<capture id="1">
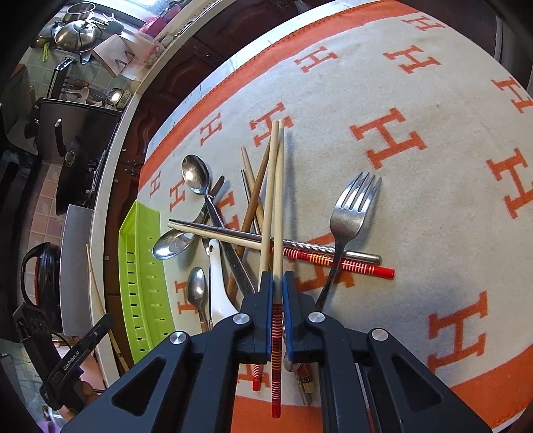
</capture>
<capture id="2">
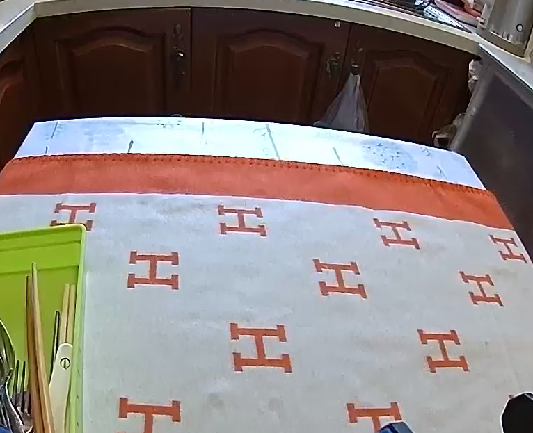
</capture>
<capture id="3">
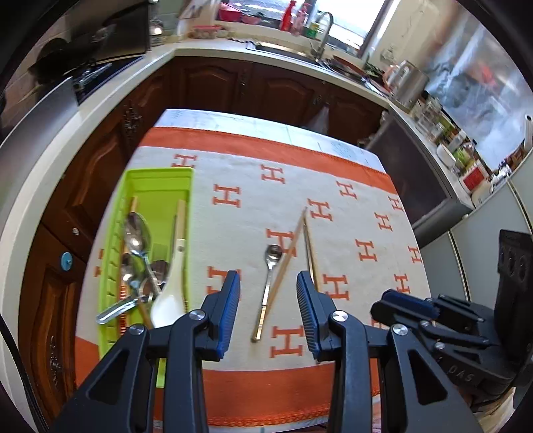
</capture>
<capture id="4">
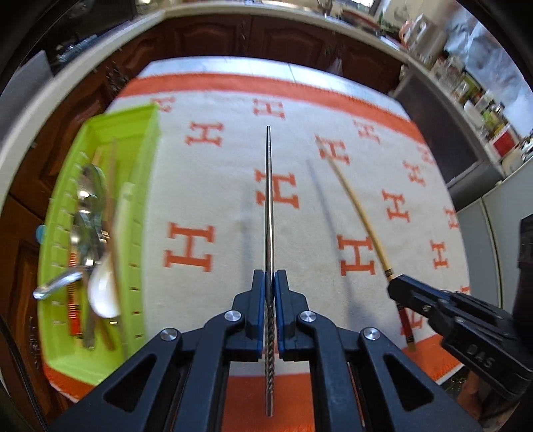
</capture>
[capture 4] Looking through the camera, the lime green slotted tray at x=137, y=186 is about 0.151 m away.
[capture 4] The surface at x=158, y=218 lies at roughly 0.188 m from the camera.
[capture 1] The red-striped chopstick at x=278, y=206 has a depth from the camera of 0.139 m.
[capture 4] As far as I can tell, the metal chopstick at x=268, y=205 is 0.144 m from the camera.
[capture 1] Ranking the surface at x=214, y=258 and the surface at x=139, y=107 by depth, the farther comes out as the surface at x=139, y=107.
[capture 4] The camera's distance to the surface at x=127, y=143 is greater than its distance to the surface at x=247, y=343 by 0.146 m.
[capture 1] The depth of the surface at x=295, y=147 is 0.172 m.
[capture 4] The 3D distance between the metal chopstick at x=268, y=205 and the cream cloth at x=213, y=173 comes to 0.105 m.
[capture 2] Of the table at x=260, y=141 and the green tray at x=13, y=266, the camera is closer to the green tray.
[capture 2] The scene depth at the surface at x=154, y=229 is 0.415 m.
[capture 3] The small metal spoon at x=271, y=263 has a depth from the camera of 0.298 m.
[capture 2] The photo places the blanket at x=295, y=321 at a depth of 0.360 m.
